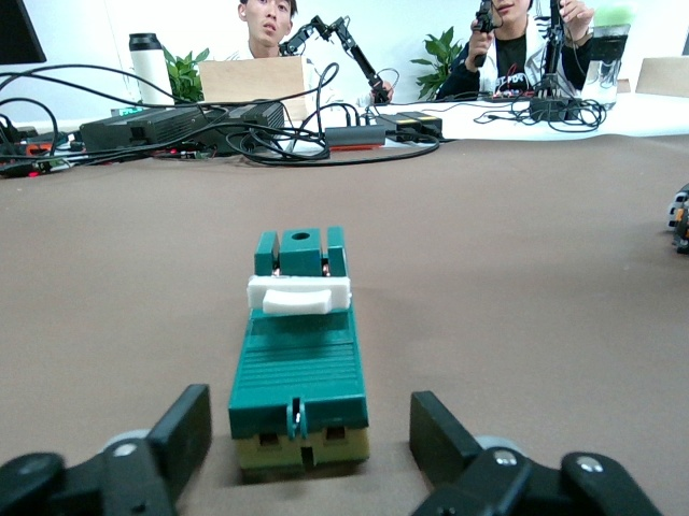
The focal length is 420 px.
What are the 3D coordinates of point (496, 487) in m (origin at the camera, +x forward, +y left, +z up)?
(0.097, -0.035, -0.053)

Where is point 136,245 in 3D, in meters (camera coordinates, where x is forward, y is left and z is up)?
(0.324, 0.165, 0.013)

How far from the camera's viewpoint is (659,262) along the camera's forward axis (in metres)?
0.252

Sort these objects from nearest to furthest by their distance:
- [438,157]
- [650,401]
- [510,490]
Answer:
1. [510,490]
2. [650,401]
3. [438,157]

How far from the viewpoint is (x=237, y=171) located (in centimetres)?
53.3

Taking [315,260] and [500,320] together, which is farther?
[500,320]

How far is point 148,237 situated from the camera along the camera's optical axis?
0.340 metres

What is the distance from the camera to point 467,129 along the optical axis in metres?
0.739

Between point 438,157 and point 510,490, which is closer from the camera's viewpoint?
point 510,490

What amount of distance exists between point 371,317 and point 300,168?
35.1 centimetres

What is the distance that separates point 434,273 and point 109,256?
236 millimetres

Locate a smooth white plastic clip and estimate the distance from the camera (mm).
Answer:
(298, 294), 150 mm

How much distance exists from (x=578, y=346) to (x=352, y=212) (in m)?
0.223

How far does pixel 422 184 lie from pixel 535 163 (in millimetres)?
156

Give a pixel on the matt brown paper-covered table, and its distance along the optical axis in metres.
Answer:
(517, 280), 0.244 metres

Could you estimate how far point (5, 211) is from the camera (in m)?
0.429

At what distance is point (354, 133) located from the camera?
24.70 inches

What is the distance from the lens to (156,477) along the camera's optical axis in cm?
9.5

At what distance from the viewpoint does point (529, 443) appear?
14.2 cm
